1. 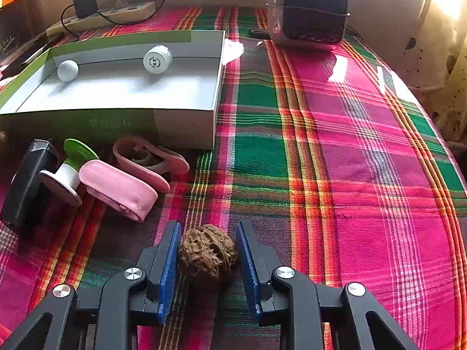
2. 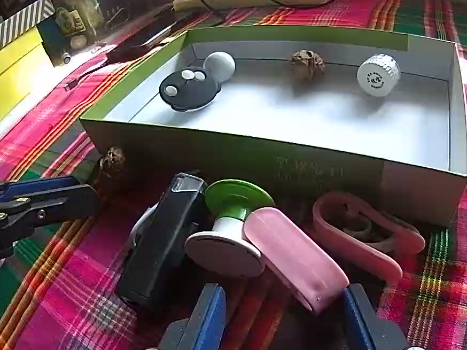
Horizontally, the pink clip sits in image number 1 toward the left.
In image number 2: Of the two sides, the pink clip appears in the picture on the right.
